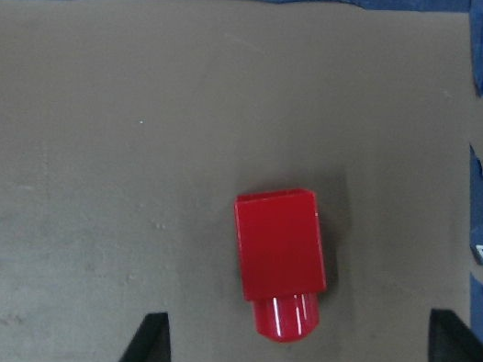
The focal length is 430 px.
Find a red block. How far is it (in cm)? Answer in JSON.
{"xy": [278, 233], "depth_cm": 15.9}
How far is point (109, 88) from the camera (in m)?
0.19
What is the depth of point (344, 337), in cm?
19.1
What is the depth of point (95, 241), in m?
0.19
